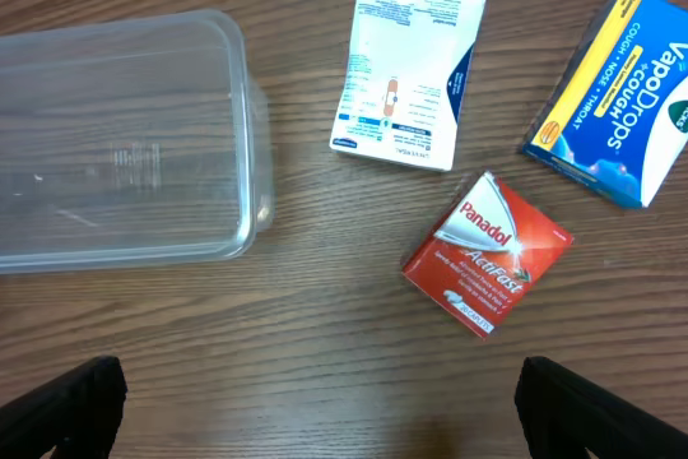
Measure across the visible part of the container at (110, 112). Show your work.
Actual size: about 13.5 cm
Edges: (77, 28), (94, 266)
Apparent size = sqrt((94 - 77)^2 + (266 - 28)^2) = 239 px
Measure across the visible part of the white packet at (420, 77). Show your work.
Actual size: about 7.4 cm
Edges: (349, 63), (464, 86)
Apparent size = sqrt((464 - 349)^2 + (86 - 63)^2) = 117 px
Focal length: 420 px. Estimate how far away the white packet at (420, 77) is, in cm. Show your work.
Depth = focal length * actual size / apparent size = 420 * 7.4 / 117 = 26.6 cm
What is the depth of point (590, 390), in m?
0.073
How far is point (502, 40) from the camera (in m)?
0.288
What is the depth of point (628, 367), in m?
0.285
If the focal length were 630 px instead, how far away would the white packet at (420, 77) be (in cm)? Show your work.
Depth = focal length * actual size / apparent size = 630 * 7.4 / 117 = 39.8 cm
